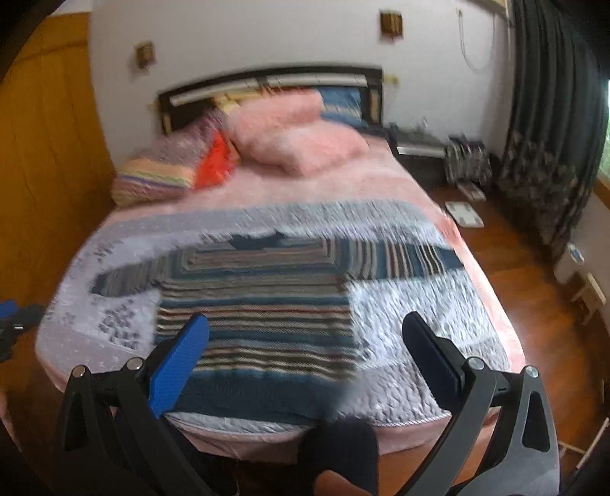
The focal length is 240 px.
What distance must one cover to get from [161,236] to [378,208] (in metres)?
0.80

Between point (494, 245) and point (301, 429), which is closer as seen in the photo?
point (301, 429)

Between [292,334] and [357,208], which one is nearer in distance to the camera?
[292,334]

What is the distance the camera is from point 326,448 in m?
0.26

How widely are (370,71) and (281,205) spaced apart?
152.1 centimetres

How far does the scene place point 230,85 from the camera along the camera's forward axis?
4.846 ft

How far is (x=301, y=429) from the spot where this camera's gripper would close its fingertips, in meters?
0.34

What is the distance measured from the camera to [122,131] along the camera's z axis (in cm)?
159.1

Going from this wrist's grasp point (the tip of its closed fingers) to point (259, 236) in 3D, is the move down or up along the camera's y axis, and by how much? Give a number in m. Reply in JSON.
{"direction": "up", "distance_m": 0.084}

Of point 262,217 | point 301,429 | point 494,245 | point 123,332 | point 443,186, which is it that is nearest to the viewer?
point 301,429

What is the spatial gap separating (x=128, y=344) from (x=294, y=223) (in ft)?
2.04

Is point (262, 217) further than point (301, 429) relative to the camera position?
Yes

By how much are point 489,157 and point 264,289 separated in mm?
2467

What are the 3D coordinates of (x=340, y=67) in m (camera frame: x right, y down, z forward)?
(0.286, -1.443, 1.405)

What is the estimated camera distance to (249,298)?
0.55 meters

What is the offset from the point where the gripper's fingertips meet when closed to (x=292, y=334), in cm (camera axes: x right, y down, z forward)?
(-2.5, 13.6, 34.1)

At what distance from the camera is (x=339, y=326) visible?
18.79 inches

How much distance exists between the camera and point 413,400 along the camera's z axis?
32.8cm

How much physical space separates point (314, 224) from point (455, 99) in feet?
6.78

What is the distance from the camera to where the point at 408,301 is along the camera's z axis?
0.51 meters

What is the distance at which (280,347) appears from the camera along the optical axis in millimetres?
448

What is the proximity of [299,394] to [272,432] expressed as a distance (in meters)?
0.09

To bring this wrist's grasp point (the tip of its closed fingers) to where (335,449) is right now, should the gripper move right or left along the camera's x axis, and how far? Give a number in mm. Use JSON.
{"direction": "right", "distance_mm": 46}

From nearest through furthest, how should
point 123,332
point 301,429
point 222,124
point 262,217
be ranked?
1. point 301,429
2. point 123,332
3. point 262,217
4. point 222,124

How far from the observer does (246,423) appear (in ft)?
1.07

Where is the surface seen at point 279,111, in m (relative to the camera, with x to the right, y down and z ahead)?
(-0.131, -0.747, 1.088)

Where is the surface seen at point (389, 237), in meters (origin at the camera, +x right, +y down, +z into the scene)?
(0.263, -0.046, 0.691)
